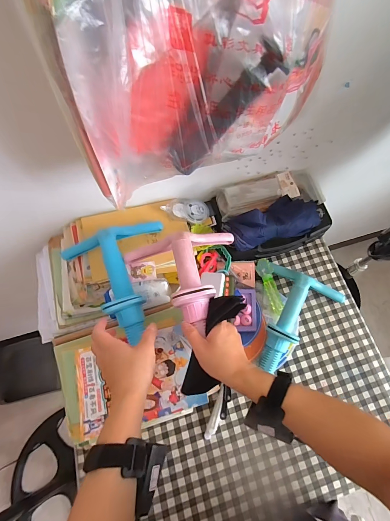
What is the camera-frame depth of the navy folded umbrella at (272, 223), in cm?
59.5
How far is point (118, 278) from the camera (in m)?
0.475
